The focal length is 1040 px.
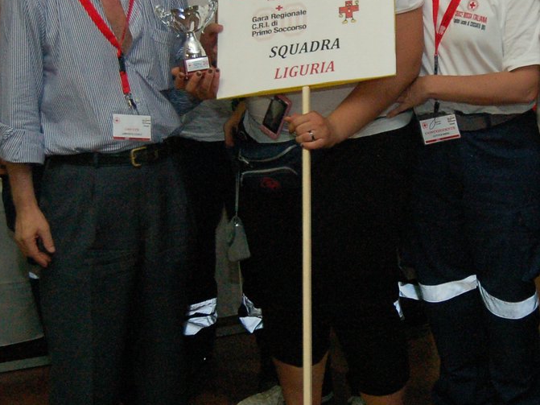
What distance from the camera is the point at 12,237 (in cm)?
396

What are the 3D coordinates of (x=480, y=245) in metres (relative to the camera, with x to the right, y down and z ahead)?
(0.56, 0.12, 2.73)

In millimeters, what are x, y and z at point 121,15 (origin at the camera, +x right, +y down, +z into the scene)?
(-379, -482, 2739)

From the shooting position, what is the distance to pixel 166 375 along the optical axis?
293 cm

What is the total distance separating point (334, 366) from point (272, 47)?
1.69 meters

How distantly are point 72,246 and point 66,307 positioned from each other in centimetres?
17

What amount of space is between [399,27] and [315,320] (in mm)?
838

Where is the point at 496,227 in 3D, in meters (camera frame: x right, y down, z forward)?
(0.59, 0.07, 2.68)

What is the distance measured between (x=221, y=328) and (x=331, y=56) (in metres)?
2.08

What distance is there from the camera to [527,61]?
2.56m

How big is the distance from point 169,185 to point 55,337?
49 cm

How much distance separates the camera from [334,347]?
3998 millimetres

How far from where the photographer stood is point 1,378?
12.9 feet

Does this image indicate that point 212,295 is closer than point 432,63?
No

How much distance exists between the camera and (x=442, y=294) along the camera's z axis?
2.83 metres

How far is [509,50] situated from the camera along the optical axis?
2582 millimetres

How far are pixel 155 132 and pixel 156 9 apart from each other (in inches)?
12.9

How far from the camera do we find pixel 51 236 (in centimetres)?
277

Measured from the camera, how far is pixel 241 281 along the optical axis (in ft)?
13.4
